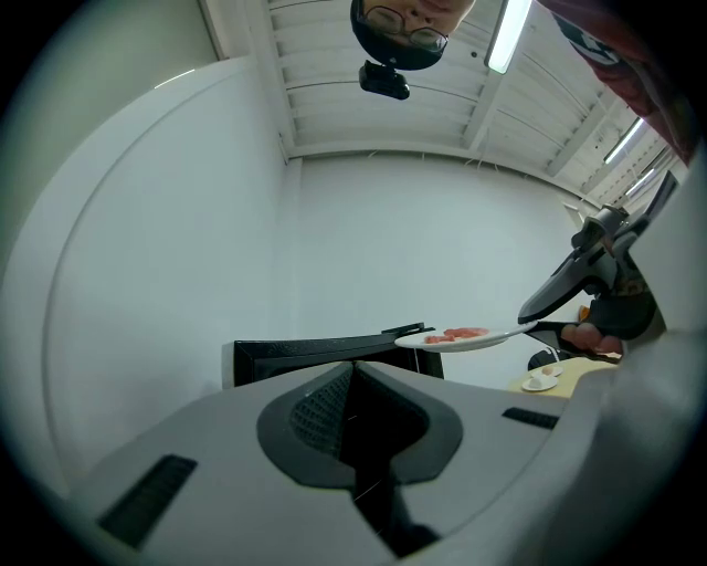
**Question:** How far is the spot at pixel (334, 215) from me, looking through this camera? Give it in m.
**Answer:** 1.35 metres

**Question:** need distance the spot at pixel (402, 242) to the spot at pixel (343, 224)
Give it in m.
**Answer:** 0.50 metres

**Question:** Check: the spot at pixel (343, 224) nearer than 1 metre to camera?
**Answer:** No

**Question:** what's the real distance the spot at pixel (341, 331) to the spot at pixel (455, 294)
Give it in m.
**Answer:** 0.87 metres

**Question:** When you look at this picture and think about how far things are from the camera, which would you say is nearer, the spot at pixel (402, 242) or the spot at pixel (208, 198)?
**Answer:** The spot at pixel (208, 198)

**Question:** Distance of the spot at pixel (455, 294) from the lens? Give it in m.
**Answer:** 1.13 metres

